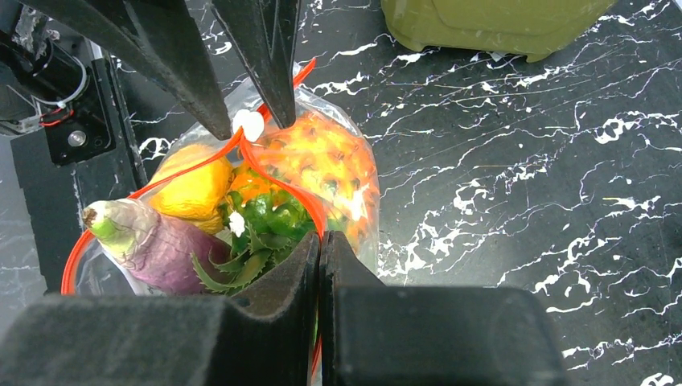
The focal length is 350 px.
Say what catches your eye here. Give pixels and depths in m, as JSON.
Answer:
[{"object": "purple eggplant", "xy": [161, 245], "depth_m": 0.152}]

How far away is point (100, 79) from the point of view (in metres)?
0.419

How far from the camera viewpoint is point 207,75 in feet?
0.531

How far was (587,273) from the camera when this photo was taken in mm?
367

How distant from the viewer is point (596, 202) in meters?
0.386

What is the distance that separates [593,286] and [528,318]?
0.422 metres

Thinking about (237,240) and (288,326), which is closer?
(288,326)

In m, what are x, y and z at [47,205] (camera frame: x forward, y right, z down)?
(0.386, -0.329, 0.010)

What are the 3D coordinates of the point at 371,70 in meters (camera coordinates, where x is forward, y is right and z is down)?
(0.427, 0.036, -0.155)

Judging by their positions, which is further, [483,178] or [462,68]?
[462,68]

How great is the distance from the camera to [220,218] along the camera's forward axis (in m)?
0.197

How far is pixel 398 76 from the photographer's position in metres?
0.425

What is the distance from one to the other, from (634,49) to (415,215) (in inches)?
14.07

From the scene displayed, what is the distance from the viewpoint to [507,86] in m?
0.422

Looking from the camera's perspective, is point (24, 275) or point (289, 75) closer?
point (289, 75)

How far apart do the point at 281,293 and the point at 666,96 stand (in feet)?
1.799

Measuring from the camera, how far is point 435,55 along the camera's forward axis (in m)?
0.432

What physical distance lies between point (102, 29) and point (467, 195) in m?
0.351
